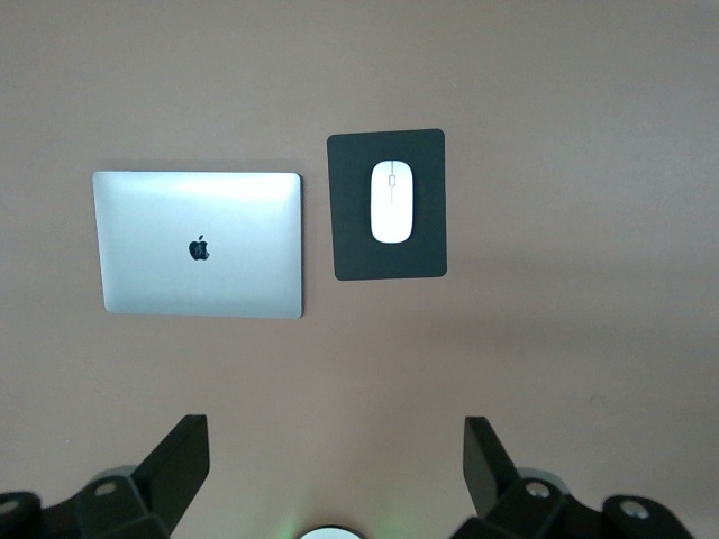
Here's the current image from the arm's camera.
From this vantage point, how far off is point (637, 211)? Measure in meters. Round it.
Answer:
0.61 m.
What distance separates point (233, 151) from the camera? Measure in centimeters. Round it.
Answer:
62 cm.
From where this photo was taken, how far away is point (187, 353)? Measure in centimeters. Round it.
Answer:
68 cm.
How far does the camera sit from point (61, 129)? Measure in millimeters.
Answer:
624 mm.
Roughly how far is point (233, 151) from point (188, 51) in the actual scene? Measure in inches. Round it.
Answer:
6 in.
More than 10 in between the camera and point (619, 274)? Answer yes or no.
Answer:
Yes.
